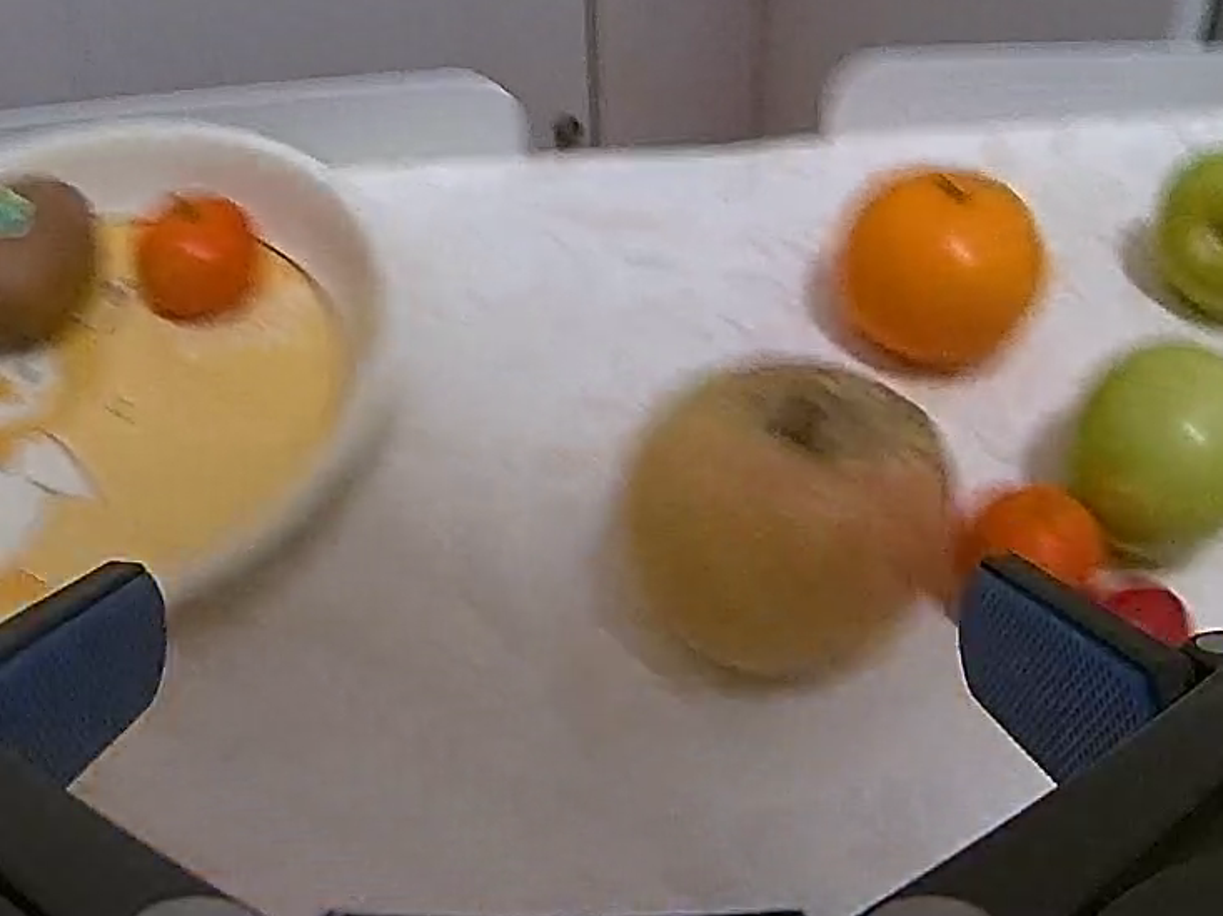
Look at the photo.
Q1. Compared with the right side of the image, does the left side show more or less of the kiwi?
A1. more

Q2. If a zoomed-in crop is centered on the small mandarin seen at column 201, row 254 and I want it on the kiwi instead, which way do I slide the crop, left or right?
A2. left

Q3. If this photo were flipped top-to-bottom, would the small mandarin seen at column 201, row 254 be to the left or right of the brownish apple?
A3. left

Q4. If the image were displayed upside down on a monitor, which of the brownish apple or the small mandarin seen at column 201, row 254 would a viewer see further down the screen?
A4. the small mandarin

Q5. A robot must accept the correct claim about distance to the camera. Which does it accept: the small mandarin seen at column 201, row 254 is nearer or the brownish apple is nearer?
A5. the brownish apple is nearer

